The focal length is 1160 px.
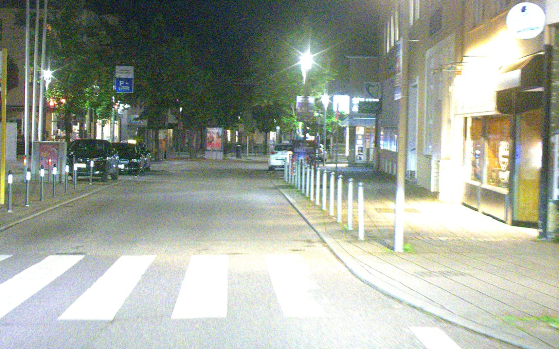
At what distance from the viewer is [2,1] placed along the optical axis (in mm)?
78146

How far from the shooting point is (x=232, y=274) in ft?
46.4

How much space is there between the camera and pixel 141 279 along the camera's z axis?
13773 mm

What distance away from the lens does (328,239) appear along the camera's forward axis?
19201 millimetres

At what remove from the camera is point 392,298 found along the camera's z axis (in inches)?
469

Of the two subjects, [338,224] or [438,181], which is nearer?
[338,224]

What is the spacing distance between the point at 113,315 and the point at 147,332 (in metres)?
1.04

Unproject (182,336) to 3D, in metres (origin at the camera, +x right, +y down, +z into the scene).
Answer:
(-0.79, 1.32, 9.53)

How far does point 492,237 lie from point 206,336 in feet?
36.6

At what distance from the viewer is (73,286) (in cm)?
1305

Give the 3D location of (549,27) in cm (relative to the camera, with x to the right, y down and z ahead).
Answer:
(434, -235, 1876)

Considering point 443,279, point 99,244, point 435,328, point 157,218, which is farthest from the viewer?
point 157,218

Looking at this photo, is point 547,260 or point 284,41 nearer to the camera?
point 547,260

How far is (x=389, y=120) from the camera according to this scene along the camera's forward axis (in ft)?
213

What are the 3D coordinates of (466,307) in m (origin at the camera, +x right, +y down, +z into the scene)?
(1.74, 1.22, 10.84)

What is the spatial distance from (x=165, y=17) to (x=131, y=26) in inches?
132

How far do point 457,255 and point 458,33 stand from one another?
16570mm

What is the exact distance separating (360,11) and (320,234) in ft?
180

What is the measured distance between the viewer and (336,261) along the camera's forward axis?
15881 mm

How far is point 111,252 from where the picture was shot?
17.1 metres

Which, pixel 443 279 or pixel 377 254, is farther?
pixel 377 254

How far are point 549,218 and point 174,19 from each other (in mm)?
60042

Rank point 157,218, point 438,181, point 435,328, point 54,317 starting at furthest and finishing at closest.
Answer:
point 438,181 → point 157,218 → point 54,317 → point 435,328
